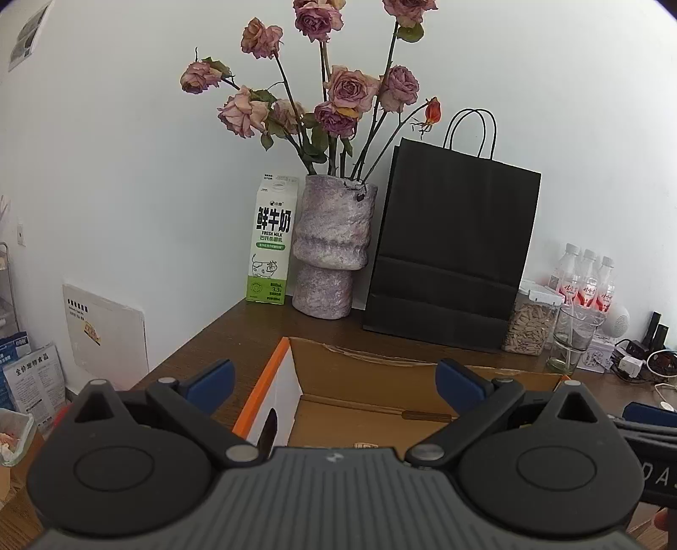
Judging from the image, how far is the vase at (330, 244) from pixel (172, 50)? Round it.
My estimate is 67 centimetres.
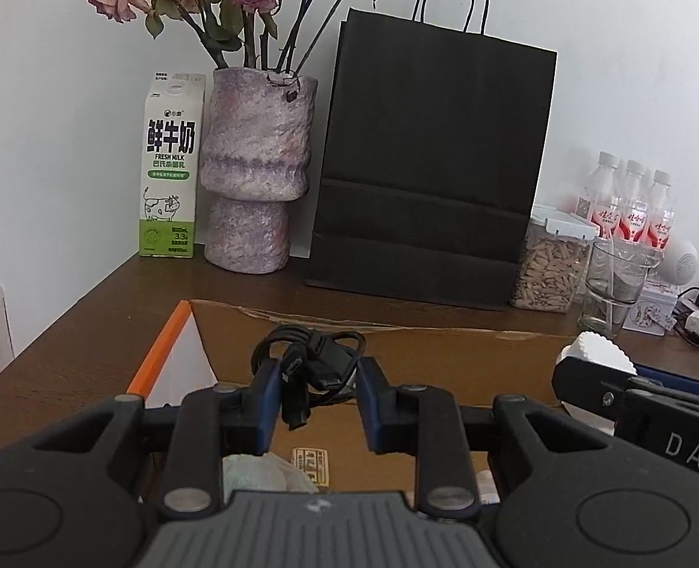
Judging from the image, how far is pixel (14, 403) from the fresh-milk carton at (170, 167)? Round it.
My estimate is 34 centimetres.
